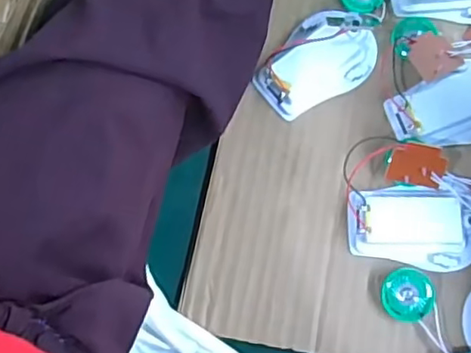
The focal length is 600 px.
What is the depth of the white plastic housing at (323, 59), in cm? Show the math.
Edges: (265, 100), (378, 19)
True span ≈ 8.6 cm
Span in pixels = √((378 - 265)² + (100 - 19)²) = 139 px
Distance from the camera = focal length × true span / span in pixels = 600 × 8.6 / 139 = 37.1 cm
